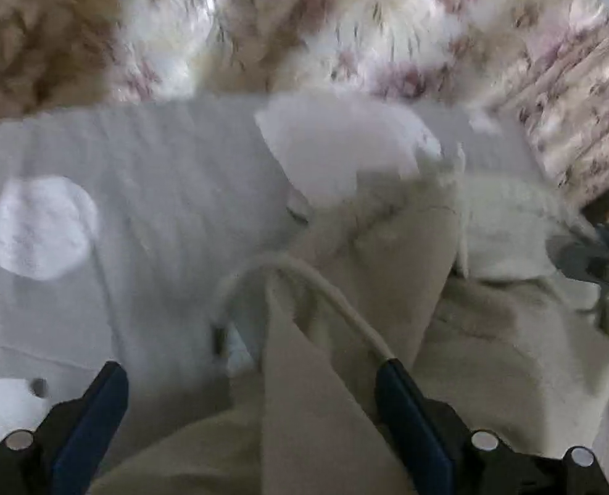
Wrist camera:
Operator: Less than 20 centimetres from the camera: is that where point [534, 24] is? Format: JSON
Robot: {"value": false}
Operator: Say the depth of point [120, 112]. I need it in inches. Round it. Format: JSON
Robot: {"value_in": 8}
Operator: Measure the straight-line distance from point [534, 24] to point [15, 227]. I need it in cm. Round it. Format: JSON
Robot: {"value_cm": 60}
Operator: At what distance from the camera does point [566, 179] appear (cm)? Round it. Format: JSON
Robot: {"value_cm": 75}
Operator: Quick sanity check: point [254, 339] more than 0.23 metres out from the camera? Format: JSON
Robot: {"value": false}
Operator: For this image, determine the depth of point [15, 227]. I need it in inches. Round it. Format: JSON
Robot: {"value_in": 6}
